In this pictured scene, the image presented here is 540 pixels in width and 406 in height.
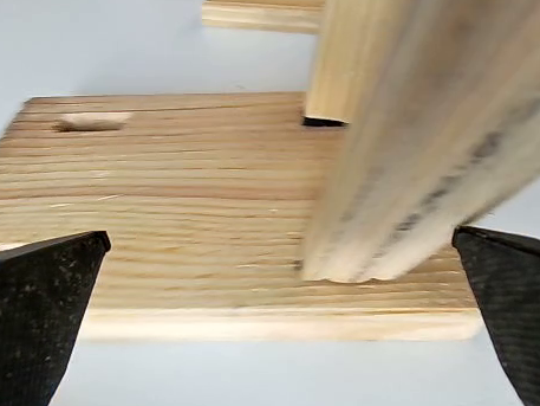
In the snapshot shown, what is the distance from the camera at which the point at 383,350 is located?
0.145m

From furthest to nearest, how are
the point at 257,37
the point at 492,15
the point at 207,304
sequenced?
1. the point at 257,37
2. the point at 207,304
3. the point at 492,15

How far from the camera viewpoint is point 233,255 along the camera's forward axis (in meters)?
0.150

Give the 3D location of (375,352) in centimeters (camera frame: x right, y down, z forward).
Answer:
(4.3, 6.1, 14.5)

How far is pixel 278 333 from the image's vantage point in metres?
0.145

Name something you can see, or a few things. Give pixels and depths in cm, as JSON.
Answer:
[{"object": "board", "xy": [177, 217], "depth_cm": 16.2}]

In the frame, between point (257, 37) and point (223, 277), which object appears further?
point (257, 37)

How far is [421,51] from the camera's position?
2.77 inches

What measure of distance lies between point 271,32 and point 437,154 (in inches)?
10.24

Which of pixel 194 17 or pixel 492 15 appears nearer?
pixel 492 15

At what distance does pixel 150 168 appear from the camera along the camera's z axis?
7.09 inches

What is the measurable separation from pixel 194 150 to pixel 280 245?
7.3 centimetres

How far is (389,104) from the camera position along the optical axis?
0.257 feet

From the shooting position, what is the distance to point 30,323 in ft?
0.222

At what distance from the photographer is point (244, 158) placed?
0.603 feet

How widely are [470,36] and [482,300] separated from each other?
0.058m

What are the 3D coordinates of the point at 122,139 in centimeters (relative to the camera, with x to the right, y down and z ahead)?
(-7.9, -3.4, 19.3)
